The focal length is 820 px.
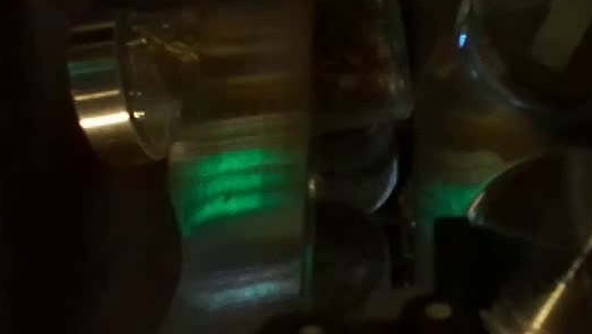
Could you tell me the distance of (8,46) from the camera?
0.532 meters

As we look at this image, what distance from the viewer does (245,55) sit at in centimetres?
22.0

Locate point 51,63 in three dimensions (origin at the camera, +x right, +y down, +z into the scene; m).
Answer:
(-0.141, -0.060, 0.515)

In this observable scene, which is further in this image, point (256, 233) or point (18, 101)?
point (18, 101)

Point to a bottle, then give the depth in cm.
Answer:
[574,253], 16.5 cm

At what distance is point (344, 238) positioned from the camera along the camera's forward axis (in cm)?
22.0

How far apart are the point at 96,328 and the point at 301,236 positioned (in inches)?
13.02

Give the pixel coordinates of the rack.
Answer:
(247,91)

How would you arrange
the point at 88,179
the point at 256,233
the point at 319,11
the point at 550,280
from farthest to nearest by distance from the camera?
the point at 88,179 → the point at 319,11 → the point at 256,233 → the point at 550,280

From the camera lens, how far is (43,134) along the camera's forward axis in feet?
1.722

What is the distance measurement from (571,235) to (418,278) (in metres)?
0.052

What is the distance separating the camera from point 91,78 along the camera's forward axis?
23.0 cm

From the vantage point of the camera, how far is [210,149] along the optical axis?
21.9 centimetres

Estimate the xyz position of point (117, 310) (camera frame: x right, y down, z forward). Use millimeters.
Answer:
(-100, 83, 494)

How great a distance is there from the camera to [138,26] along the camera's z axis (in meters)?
0.236

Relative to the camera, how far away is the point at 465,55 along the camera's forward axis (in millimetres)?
204

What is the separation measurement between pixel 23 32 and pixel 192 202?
1.132ft

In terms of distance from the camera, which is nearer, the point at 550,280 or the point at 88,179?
the point at 550,280

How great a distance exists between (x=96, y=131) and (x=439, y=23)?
0.097 meters
